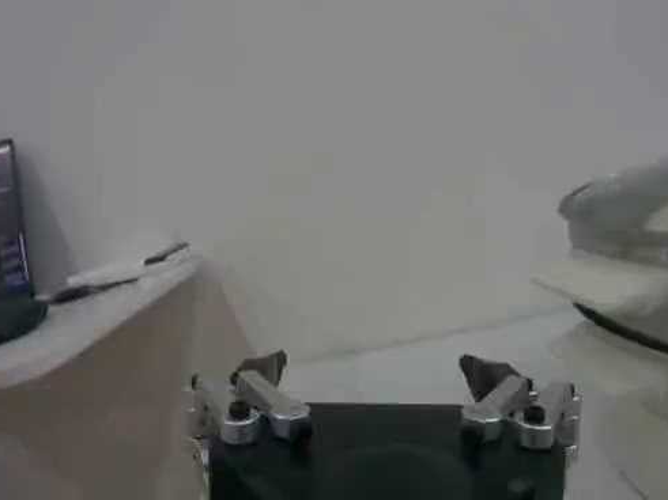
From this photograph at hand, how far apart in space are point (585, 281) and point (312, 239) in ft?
1.521

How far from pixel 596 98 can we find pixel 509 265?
0.822 feet

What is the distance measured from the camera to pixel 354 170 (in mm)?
650

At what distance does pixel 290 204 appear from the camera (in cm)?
67.9

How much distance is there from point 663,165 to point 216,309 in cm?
62.7

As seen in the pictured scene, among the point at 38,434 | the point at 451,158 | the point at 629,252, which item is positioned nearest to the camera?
the point at 629,252

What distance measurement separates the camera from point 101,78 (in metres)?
0.676

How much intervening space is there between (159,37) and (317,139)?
26.7 cm

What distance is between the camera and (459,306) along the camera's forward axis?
0.676 metres

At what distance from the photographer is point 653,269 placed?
9.45 inches

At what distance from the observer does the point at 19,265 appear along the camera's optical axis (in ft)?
2.308

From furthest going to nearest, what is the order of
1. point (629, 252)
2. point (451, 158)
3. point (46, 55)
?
point (46, 55) > point (451, 158) > point (629, 252)

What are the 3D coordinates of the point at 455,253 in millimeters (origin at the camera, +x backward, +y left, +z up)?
(-657, -180, -5)

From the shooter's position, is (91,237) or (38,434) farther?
(38,434)

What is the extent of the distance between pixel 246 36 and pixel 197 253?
0.330 meters

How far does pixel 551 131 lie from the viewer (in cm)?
59.2

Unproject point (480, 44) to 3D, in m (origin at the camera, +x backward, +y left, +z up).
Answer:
(-0.580, -0.193, 0.271)

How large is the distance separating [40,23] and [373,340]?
0.684 metres

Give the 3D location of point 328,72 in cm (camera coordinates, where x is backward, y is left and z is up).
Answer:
(-62.2, 0.7, 24.6)

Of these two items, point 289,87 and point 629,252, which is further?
point 289,87

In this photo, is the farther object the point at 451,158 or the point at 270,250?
the point at 270,250

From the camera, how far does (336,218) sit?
67.3 centimetres

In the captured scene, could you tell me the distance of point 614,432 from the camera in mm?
342
